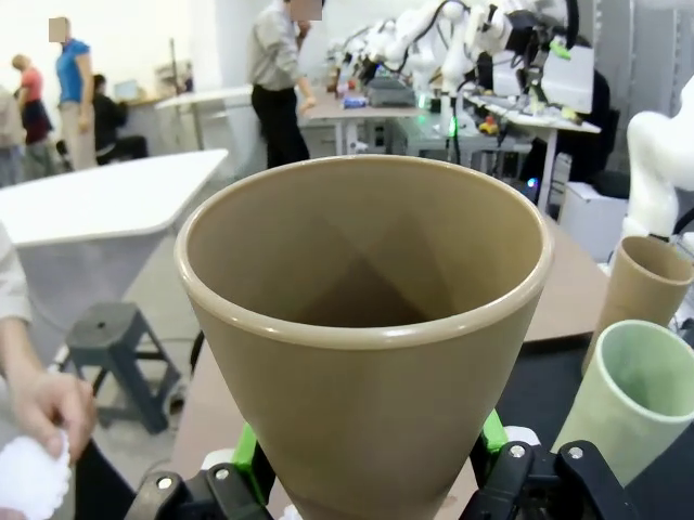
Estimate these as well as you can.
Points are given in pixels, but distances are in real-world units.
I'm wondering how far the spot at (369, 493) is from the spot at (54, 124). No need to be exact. about 17 ft
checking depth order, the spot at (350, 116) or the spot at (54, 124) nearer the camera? the spot at (350, 116)
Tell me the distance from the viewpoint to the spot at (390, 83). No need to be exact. about 6 ft
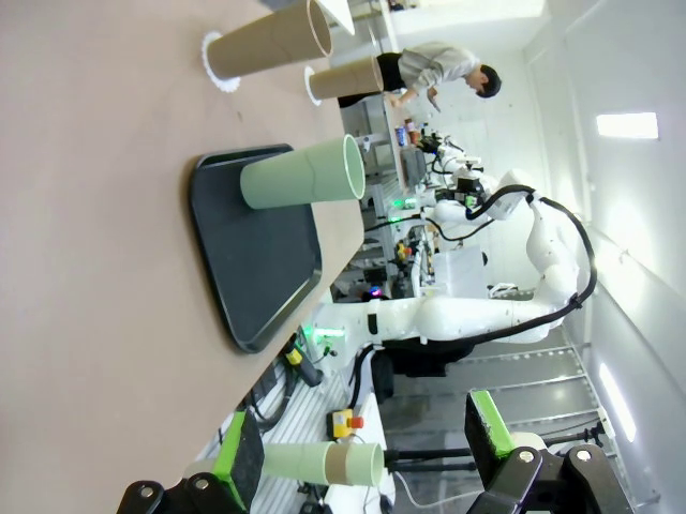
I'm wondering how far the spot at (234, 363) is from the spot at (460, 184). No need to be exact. about 3 ft
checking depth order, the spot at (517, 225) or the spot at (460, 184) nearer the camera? the spot at (460, 184)
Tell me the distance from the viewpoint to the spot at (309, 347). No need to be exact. about 3 ft
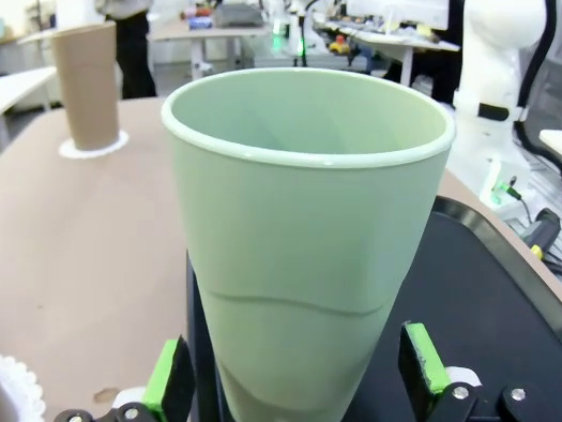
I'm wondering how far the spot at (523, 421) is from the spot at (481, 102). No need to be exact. about 2 ft
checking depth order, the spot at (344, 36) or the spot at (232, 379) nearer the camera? the spot at (232, 379)
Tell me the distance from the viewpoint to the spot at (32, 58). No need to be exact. about 9 ft
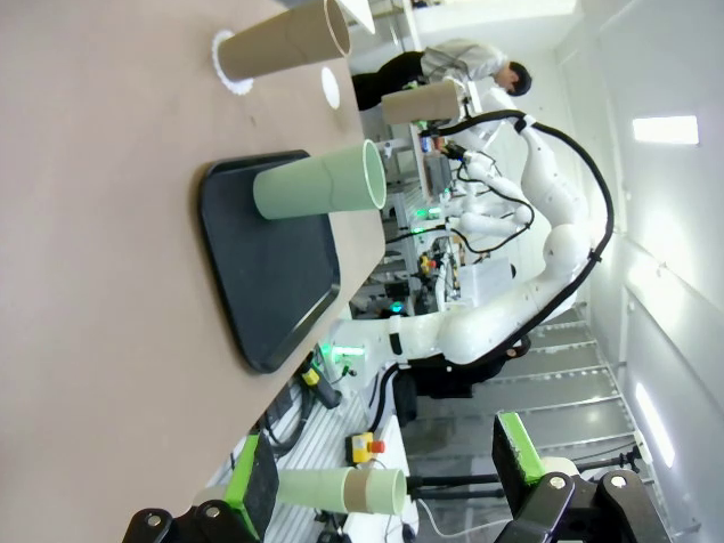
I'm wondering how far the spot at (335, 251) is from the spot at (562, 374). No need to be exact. about 13 ft
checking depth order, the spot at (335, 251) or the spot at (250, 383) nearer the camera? the spot at (250, 383)
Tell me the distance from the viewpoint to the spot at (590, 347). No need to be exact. about 14 ft
